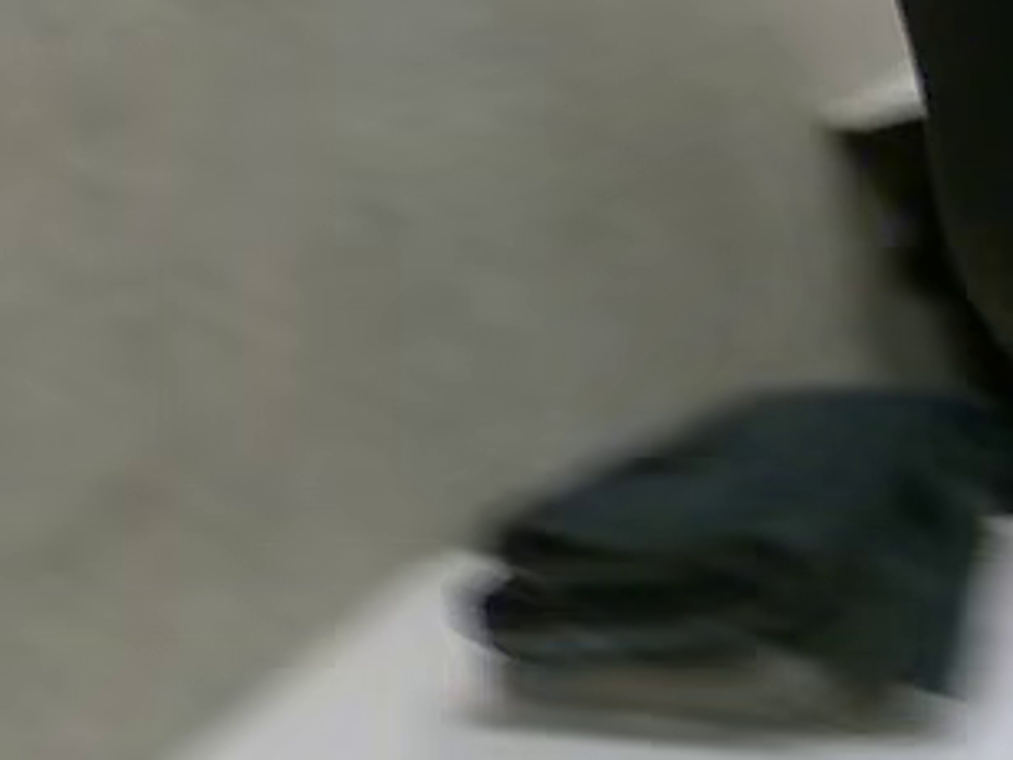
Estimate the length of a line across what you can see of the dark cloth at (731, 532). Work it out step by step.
Physical size ≈ 22.0 cm
Edges: (507, 518), (976, 548)
Size in the image = sqrt((976 - 507)^2 + (548 - 518)^2) = 470 px
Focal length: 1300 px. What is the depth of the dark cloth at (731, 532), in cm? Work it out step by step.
Depth = focal length * physical size / size in the image = 1300 * 22.0 / 470 = 60.9 cm
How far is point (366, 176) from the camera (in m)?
1.039
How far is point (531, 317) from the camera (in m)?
1.157
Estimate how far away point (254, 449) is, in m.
0.898
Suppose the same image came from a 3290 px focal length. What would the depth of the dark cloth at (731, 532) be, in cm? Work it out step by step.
Depth = focal length * physical size / size in the image = 3290 * 22.0 / 470 = 154.0 cm
